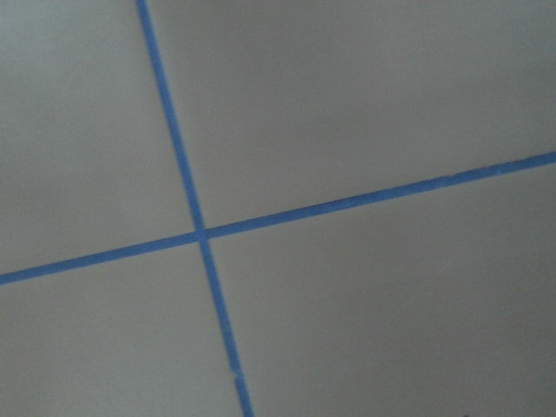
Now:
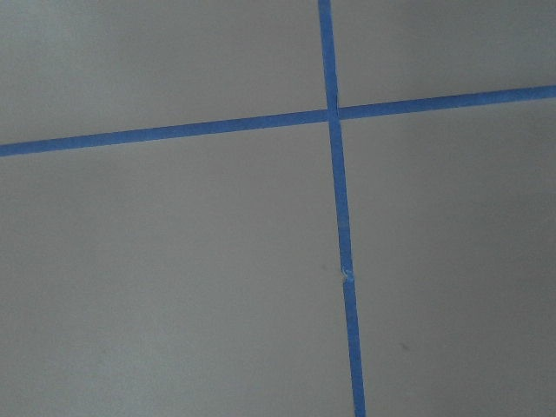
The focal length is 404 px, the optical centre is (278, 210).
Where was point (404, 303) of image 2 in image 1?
[291, 392]
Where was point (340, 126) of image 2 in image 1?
[209, 244]
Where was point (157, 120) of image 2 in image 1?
[53, 260]
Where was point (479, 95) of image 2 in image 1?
[324, 201]
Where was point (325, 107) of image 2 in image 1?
[193, 230]
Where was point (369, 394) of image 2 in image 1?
out of view
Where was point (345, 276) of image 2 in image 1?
[235, 375]
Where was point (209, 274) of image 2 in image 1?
[116, 388]
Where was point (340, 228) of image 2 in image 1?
[224, 333]
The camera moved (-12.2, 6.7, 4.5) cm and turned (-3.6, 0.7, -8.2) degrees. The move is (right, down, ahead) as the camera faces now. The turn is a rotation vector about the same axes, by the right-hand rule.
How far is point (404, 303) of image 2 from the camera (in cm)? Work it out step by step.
Match in image 1: (291, 392)
Lens distortion: small
With the camera's turn undone = (291, 392) rotated by (3.6, -0.7, 8.2) degrees = (262, 362)
Disparity in x = 262 − 404 = -142 px
Pixels from centre = 262 − 278 = -16 px
Depth = (focal length × move right − pixels from centre × move ahead) / disparity = (404 × (-12.2) − (-16) × 4.5) / (-142) = (-4928.8 − (-72)) / (-142) = -4856.8 / (-142) = 34.2 cm
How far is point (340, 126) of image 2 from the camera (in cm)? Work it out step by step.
Match in image 1: (209, 244)
Lens distortion: small
With the camera's turn undone = (209, 244) rotated by (3.6, -0.7, 8.2) degrees = (202, 208)
Disparity in x = 202 − 340 = -138 px
Pixels from centre = 202 − 278 = -76 px
Depth = (focal length × move right − pixels from centre × move ahead) / disparity = (404 × (-12.2) − (-76) × 4.5) / (-138) = (-4928.8 − (-342)) / (-138) = -4586.8 / (-138) = 33.2 cm
